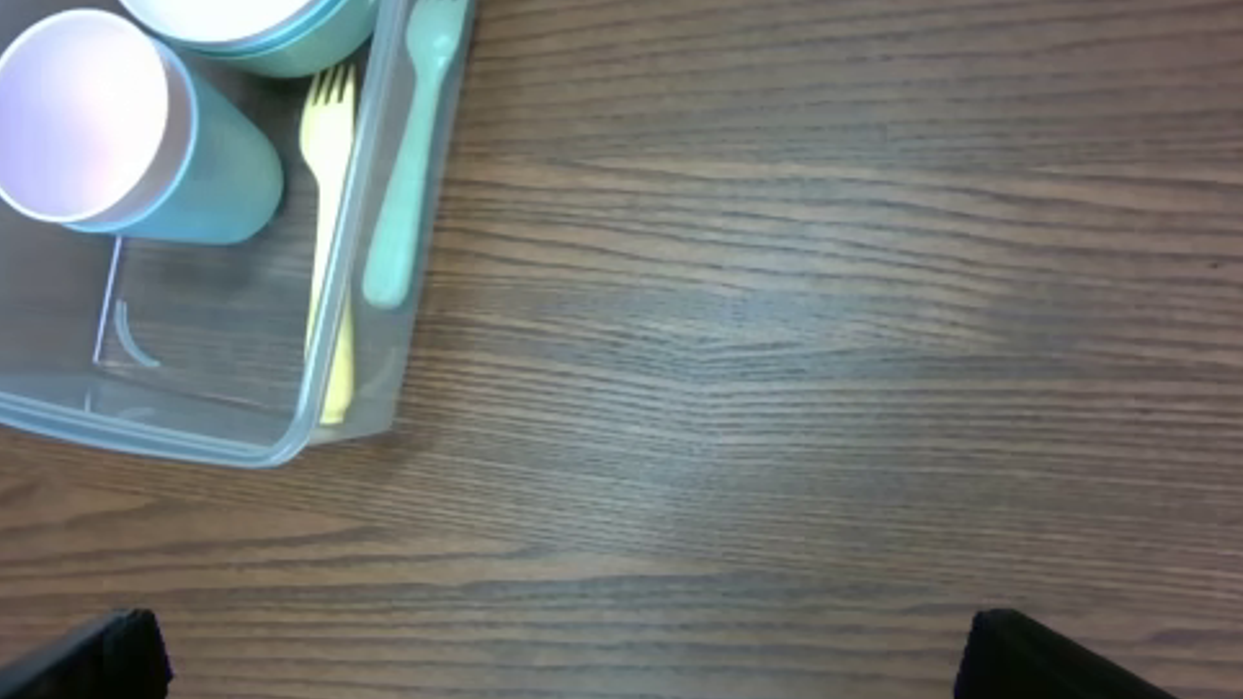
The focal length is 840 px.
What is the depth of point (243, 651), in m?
0.371
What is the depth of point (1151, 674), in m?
0.291
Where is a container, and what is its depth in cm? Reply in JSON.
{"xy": [130, 352], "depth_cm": 39.7}
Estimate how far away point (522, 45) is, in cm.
37.0
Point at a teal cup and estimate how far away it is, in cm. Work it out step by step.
Position in the image: (125, 153)
Opposite edges: (107, 234), (161, 46)
Size in the image = √((161 - 107)² + (234 - 46)²) = 196 px
Physical size ≈ 6.8 cm
Distance = focal length · physical size / size in the image = 840 · 6.8 / 196 = 29.1 cm
